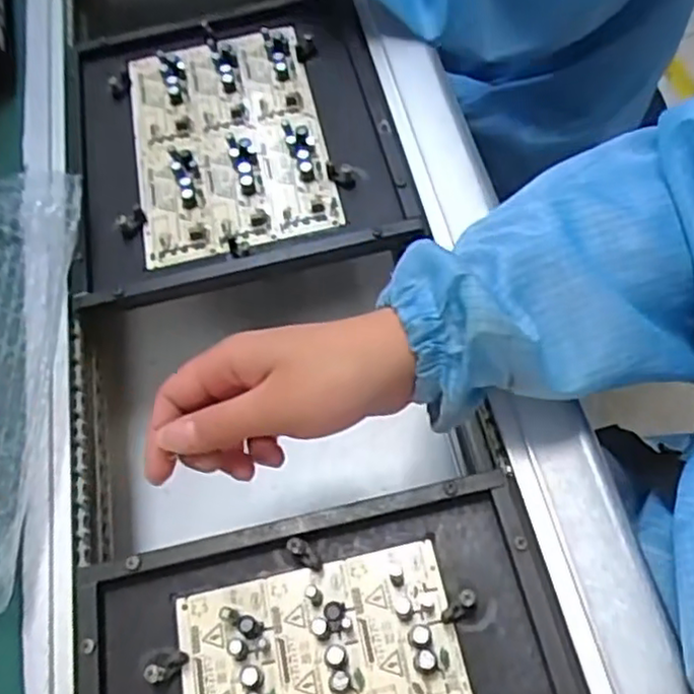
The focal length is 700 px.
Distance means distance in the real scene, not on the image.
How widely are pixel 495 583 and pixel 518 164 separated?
49.2 cm

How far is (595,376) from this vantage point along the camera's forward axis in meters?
0.344

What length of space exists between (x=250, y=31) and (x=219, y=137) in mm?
120

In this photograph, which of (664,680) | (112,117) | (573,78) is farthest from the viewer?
(573,78)

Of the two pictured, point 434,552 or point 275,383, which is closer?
point 275,383

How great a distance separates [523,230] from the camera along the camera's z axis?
0.356 m

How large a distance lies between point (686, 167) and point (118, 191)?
0.361 metres

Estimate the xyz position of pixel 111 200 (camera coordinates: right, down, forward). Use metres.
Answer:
(-0.164, -0.102, 0.488)

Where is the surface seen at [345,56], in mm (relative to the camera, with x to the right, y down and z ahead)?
(-1, -227, 548)

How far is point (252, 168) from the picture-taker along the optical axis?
19.39 inches

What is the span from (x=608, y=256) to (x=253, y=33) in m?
0.368

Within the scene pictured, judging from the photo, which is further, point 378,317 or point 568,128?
point 568,128

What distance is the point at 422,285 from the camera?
1.114ft

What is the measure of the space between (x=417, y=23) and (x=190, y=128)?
0.640 ft

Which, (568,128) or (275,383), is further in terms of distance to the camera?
(568,128)

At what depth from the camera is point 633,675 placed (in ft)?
1.044

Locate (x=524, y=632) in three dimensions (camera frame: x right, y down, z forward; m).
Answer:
(0.086, 0.139, 0.340)

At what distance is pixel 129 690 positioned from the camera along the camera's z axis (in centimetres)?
34.4

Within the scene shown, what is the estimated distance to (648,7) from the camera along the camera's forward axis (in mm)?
623

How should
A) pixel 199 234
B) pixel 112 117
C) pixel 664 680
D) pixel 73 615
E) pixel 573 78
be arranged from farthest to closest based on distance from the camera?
pixel 573 78 > pixel 112 117 > pixel 199 234 > pixel 73 615 > pixel 664 680

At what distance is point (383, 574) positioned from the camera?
35.8 cm

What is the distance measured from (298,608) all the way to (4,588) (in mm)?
147

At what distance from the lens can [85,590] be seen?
0.363m
